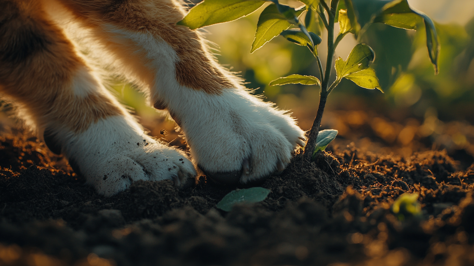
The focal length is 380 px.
How wide is the tiny yellow-green sprout @ x=406, y=206 from the gripper's point of view?
Answer:
12 millimetres
What's the depth to the tiny yellow-green sprout @ x=406, y=206?
Answer:
177 millimetres
